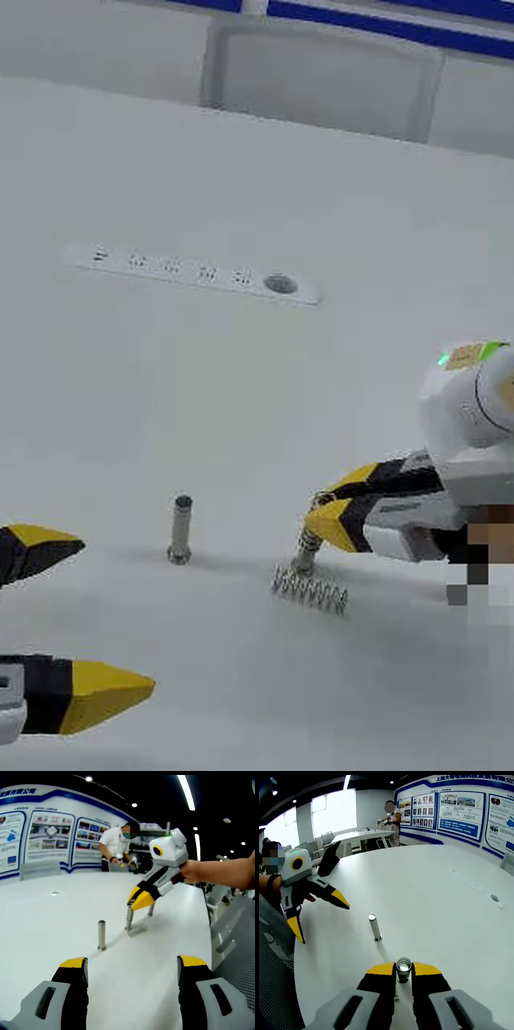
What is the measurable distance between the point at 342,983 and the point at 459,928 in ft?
0.81

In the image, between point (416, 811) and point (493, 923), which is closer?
point (493, 923)

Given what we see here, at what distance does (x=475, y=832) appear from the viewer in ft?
4.47

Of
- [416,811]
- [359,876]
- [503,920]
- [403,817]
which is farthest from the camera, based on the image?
[403,817]

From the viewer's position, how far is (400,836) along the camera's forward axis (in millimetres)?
3944

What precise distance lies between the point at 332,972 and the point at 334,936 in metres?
0.08

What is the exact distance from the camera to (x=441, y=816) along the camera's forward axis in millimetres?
1920

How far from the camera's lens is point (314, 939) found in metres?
0.22

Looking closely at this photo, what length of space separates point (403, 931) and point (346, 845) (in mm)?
2057

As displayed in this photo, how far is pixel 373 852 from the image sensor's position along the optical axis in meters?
0.69

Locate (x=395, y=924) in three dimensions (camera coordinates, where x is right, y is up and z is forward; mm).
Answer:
(18, -44, 235)

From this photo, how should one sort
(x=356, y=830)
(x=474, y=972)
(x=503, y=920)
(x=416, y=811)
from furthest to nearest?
1. (x=356, y=830)
2. (x=416, y=811)
3. (x=503, y=920)
4. (x=474, y=972)

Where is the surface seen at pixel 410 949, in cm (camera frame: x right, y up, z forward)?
(3.9, -8.2, 18.6)

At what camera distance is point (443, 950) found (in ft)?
0.57

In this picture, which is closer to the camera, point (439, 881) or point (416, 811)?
point (439, 881)

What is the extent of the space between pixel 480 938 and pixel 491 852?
6.841 ft

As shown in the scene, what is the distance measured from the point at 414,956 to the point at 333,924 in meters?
0.19

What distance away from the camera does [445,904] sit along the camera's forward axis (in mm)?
268

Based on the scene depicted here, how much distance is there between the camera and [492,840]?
110.2cm

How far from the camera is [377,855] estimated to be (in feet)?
2.02

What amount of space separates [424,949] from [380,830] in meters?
2.62

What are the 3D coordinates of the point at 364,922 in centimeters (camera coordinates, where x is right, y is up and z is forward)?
(-4.7, -4.3, 24.5)

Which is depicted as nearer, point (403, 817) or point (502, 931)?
point (502, 931)
